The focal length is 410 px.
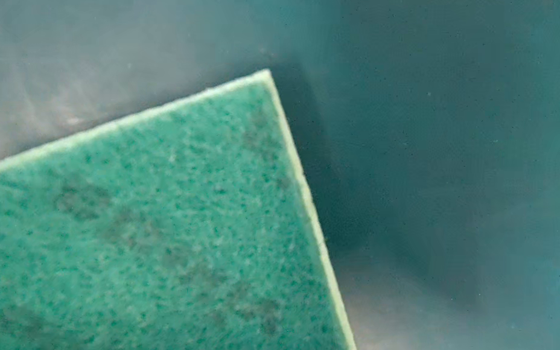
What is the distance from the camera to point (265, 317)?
10.0cm

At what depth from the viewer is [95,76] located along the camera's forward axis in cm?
8.6

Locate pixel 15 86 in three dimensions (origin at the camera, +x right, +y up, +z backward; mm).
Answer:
(-50, 16, -85)

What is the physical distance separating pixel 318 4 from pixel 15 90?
6.2cm

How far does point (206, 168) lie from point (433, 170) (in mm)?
54

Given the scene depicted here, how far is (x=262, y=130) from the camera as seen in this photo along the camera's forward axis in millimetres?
91

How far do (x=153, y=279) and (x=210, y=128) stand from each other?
0.035 meters

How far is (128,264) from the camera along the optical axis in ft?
0.311

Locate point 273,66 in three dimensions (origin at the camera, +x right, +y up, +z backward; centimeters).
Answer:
(-0.1, 2.1, -8.9)

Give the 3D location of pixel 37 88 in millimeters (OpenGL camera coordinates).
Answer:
(-46, 15, -85)

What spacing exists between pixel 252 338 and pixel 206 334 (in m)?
0.011

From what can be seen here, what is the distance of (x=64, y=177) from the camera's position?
90mm

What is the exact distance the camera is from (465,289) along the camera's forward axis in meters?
0.104

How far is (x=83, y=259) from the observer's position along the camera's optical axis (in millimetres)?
94

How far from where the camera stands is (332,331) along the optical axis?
0.335ft

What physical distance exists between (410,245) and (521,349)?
48mm

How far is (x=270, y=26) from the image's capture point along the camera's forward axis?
87 millimetres
